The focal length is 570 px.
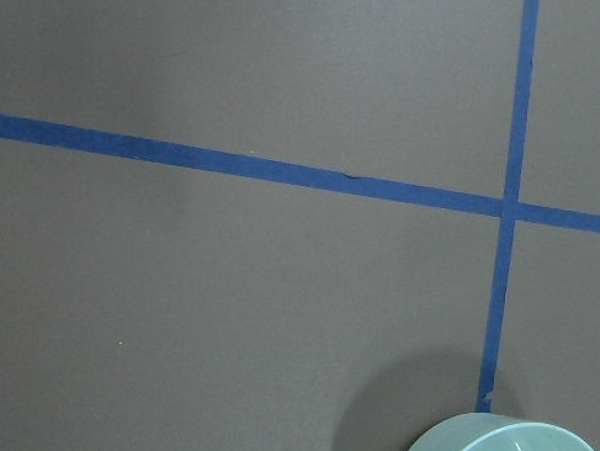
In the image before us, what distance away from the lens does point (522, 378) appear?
0.329 meters

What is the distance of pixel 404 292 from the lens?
11.91 inches

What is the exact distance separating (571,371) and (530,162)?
0.411 feet

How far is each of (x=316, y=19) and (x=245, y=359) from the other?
0.556 ft

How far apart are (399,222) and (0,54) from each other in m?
0.202

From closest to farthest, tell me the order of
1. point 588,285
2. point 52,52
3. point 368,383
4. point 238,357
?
1. point 52,52
2. point 238,357
3. point 368,383
4. point 588,285

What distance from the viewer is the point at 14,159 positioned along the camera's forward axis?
24.2 centimetres

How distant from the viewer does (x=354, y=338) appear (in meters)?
0.295

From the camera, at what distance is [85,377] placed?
25.7 cm

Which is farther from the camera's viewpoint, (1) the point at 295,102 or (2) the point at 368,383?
(2) the point at 368,383

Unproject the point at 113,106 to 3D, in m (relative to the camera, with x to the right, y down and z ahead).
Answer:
(-0.083, -0.053, 0.252)

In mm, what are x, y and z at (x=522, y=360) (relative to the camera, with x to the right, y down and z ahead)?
(126, 76, 328)

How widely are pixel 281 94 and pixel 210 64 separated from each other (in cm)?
3.7

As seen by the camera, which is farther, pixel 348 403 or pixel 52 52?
pixel 348 403

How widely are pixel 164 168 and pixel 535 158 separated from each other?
20.5cm

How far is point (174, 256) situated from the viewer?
0.868 ft

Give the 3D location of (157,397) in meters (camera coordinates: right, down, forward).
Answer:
(-0.066, 0.079, 0.267)

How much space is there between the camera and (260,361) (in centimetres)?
28.1

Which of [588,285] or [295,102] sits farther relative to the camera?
[588,285]

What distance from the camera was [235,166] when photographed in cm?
27.1

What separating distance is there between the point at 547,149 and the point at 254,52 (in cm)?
17.7

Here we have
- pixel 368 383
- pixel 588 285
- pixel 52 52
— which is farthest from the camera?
pixel 588 285

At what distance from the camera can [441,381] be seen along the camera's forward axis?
31.3cm
